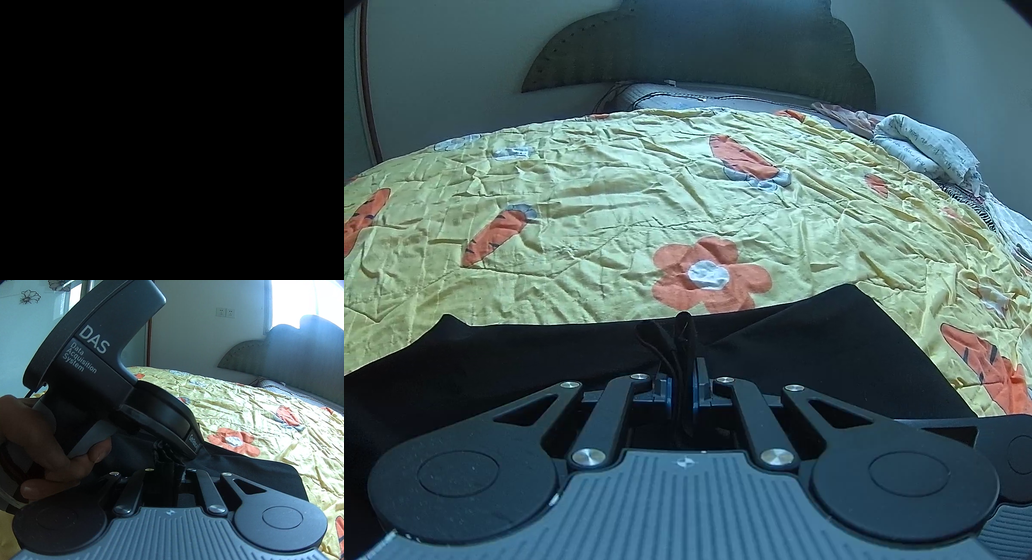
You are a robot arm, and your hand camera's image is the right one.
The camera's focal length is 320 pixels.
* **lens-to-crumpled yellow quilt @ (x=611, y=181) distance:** 350 millimetres
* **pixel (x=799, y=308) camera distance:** 220 millimetres
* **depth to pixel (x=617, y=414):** 78 millimetres
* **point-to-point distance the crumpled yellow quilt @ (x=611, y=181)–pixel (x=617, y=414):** 321 millimetres
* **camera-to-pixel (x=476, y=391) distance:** 150 millimetres
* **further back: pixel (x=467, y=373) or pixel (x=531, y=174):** pixel (x=531, y=174)
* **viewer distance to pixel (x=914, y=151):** 752 millimetres
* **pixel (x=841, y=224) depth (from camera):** 351 millimetres
